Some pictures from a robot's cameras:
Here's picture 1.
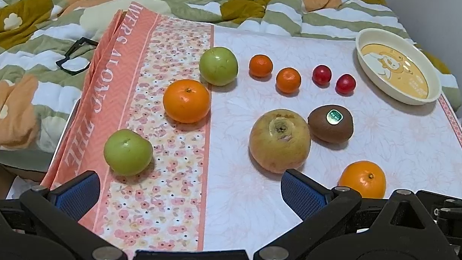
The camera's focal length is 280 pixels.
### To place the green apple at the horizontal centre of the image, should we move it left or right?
right

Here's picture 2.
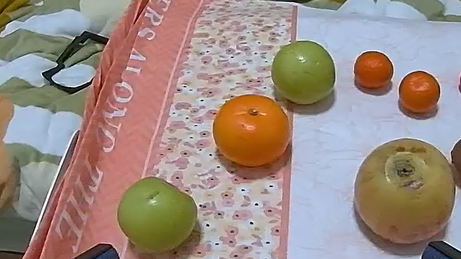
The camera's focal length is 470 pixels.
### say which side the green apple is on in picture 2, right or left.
left

